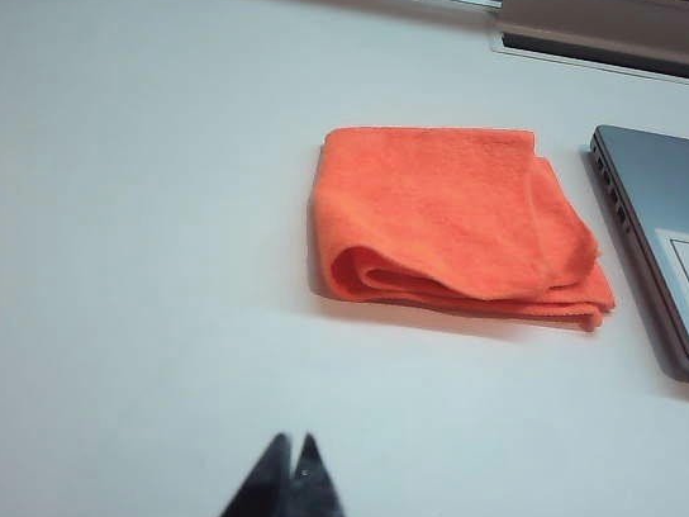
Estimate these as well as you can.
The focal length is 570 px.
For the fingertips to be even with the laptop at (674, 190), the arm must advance two hundred seventy-seven millimetres.
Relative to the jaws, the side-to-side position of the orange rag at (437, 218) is fifty-seven millimetres right.
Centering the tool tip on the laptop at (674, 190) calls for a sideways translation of two hundred sixteen millimetres right.
